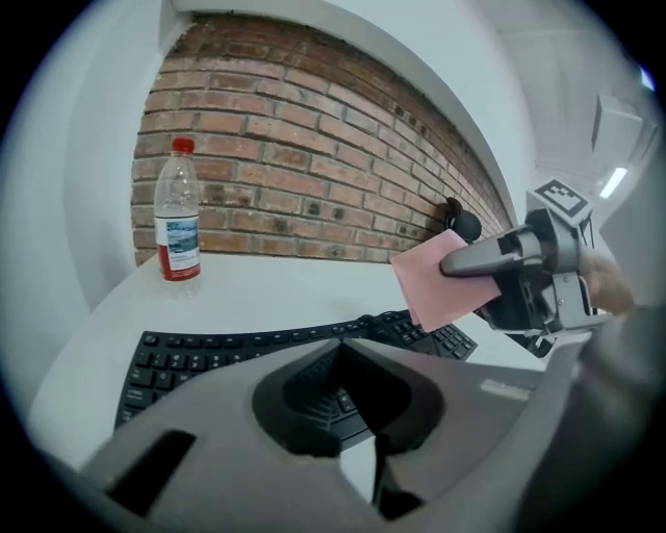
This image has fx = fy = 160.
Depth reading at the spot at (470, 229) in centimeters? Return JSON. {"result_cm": 60.5}
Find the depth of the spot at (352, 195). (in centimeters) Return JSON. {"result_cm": 45.1}
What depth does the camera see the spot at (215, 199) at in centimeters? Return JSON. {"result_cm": 31.0}
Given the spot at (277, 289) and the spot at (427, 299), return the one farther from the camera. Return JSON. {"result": "spot at (277, 289)"}
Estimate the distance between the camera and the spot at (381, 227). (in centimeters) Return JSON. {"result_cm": 54.1}
